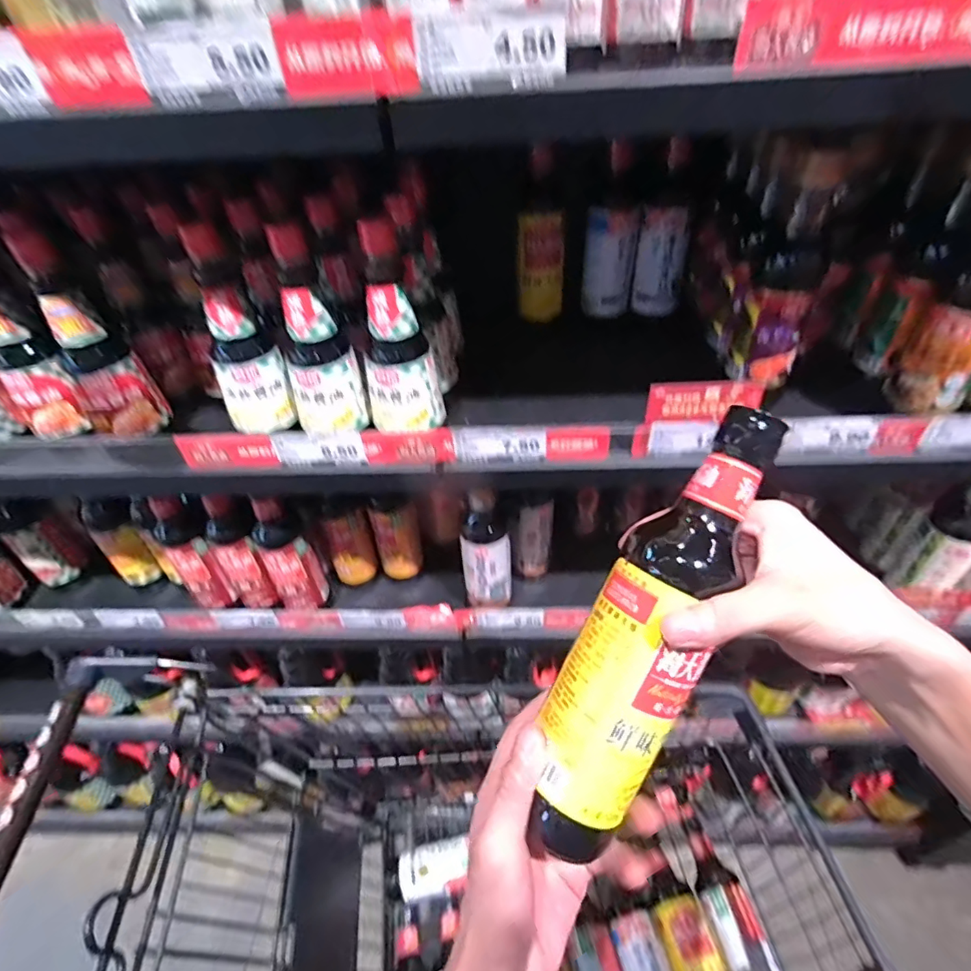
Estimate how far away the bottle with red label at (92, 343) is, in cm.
49.5
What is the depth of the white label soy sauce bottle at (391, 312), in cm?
49.1
